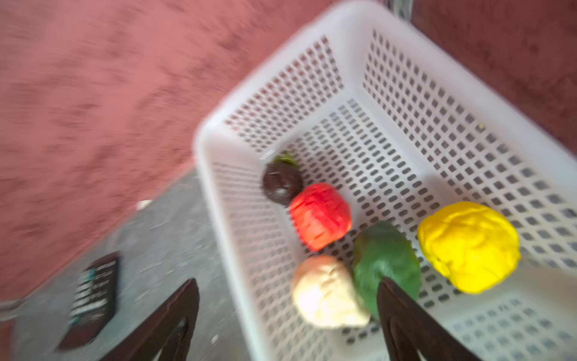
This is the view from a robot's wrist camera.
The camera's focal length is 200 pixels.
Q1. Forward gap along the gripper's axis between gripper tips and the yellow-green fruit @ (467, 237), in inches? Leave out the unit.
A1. 2.5

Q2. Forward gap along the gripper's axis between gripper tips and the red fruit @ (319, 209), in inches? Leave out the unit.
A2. 4.6

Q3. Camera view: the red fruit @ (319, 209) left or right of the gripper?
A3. right

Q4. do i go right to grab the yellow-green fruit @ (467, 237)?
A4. yes

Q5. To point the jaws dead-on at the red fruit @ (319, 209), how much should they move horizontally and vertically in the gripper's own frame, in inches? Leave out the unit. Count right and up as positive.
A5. [1.5, -1.6]

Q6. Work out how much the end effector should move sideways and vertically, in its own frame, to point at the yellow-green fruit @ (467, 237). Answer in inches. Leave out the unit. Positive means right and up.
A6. [5.9, -1.1]

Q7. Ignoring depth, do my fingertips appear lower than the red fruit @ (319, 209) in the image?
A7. yes

